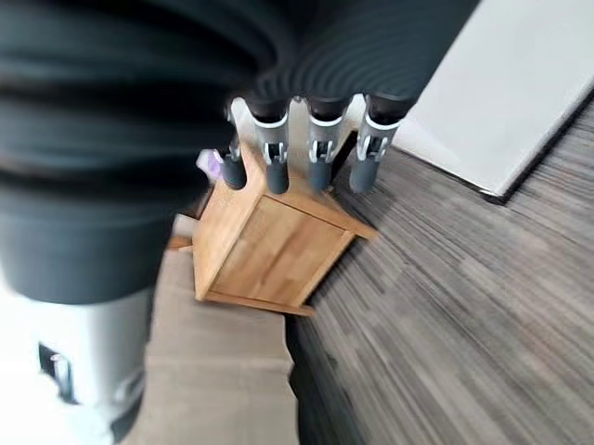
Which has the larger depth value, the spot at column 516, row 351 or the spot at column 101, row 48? the spot at column 516, row 351
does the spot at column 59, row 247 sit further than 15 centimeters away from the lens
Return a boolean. false
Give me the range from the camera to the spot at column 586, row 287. approximately 48.7 centimeters
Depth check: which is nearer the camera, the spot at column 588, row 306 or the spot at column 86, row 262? the spot at column 86, row 262
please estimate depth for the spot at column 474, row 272 approximately 63.5 centimeters
